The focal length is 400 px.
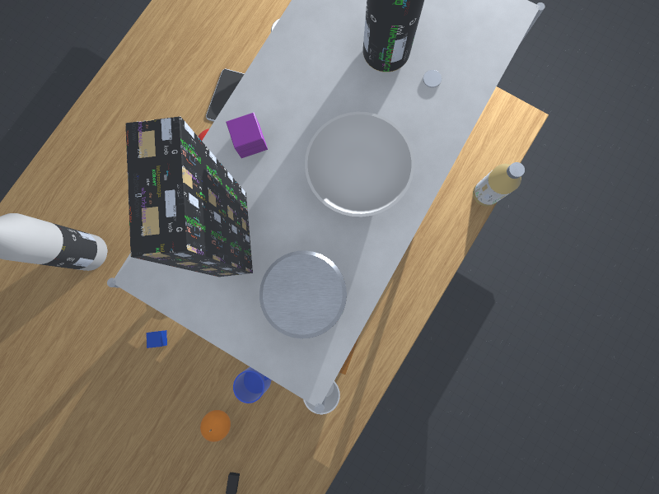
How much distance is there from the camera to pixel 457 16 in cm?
45.8

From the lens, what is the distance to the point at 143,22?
1052mm

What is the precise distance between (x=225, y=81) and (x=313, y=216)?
740mm

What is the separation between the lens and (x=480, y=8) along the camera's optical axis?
0.459 metres

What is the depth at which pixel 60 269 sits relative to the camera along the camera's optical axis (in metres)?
0.963

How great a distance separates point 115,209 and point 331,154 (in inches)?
29.92

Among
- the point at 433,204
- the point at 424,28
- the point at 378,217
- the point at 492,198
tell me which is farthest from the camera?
the point at 433,204

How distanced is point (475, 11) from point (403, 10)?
6.28 inches

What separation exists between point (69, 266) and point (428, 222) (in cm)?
81.6

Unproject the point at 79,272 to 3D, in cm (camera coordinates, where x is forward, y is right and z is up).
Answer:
(96.1, -60.1, -6.2)

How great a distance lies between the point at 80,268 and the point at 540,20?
1.945m

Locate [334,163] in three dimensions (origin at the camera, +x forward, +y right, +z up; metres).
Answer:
(0.434, 0.006, 0.091)

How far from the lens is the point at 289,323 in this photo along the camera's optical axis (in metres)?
0.380

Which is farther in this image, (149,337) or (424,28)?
(149,337)

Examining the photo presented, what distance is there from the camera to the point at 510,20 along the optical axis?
45.6 cm

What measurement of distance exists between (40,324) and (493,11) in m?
1.097

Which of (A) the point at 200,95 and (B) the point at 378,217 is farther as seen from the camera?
(A) the point at 200,95

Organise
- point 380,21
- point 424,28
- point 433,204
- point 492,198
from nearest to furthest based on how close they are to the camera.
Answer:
point 380,21
point 424,28
point 492,198
point 433,204

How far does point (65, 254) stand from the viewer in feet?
2.718

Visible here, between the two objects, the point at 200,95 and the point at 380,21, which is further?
the point at 200,95

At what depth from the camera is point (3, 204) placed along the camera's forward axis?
3.253 ft

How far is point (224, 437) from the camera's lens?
864 millimetres

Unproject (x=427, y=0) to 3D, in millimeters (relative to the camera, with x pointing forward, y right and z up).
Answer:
(463, 113, 286)
